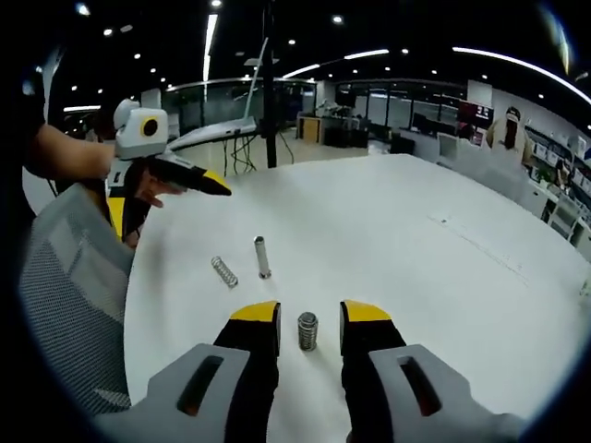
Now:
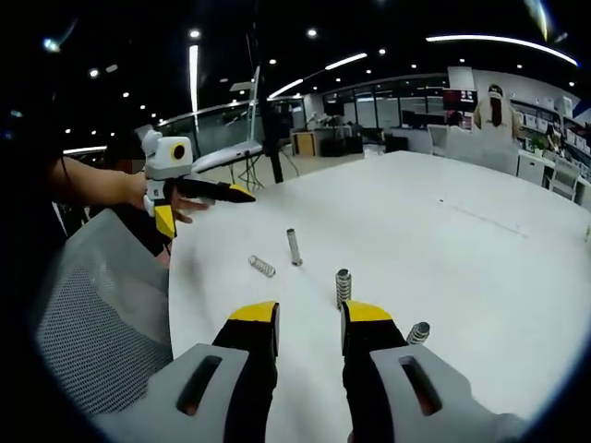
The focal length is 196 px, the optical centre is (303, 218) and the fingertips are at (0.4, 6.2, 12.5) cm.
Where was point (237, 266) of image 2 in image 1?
[201, 266]
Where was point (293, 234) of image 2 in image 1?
[262, 244]
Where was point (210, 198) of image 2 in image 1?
[181, 185]
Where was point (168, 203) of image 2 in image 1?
[128, 190]
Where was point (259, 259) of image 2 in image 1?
[223, 263]
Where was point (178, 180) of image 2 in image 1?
[149, 159]
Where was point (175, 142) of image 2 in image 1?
[148, 115]
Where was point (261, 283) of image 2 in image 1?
[222, 292]
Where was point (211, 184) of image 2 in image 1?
[184, 167]
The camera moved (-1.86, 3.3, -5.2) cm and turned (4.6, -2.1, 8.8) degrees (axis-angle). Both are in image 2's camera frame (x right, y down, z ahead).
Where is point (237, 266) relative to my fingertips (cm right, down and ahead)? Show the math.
Match in image 1: (201, 266)
Lens distortion: too large to triangulate
Depth by eye ≈ 30.2 cm
Right of the camera ≈ -10.8 cm
Down from the camera ≈ 7.9 cm
Offset = (right, down, depth) - fingertips = (-10.8, 7.9, 30.2) - (0.4, 6.2, 12.5) = (-11.2, 1.7, 17.7) cm
Between the fingers? no
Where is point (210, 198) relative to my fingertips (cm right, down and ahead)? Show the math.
Match in image 1: (181, 185)
Lens distortion: too large to triangulate
Depth by eye ≈ 26.9 cm
Right of the camera ≈ -14.0 cm
Down from the camera ≈ -2.9 cm
Offset = (right, down, depth) - fingertips = (-14.0, -2.9, 26.9) - (0.4, 6.2, 12.5) = (-14.4, -9.1, 14.4) cm
Between the fingers? no
